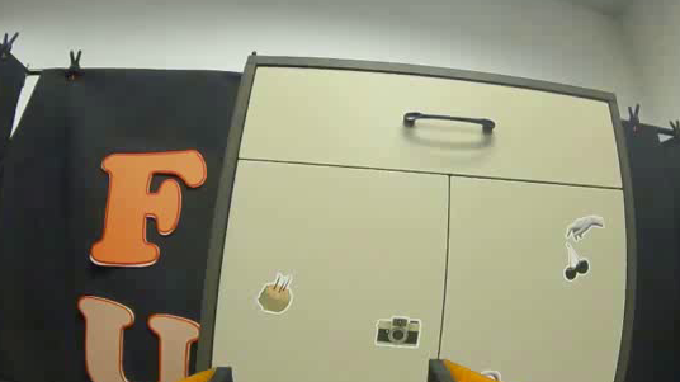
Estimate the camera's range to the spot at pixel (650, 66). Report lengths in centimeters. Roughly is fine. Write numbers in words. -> one hundred sixty centimetres
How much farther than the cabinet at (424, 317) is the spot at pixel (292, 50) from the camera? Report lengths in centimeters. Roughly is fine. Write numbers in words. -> one hundred twenty-nine centimetres
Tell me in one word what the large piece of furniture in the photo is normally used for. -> Storage
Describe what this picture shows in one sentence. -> A cream cabinet with a dark frame, a black handle and several stickers stands in front of black cloth, with large orange letters to its left and the tips of a gripper at the bottom edge.
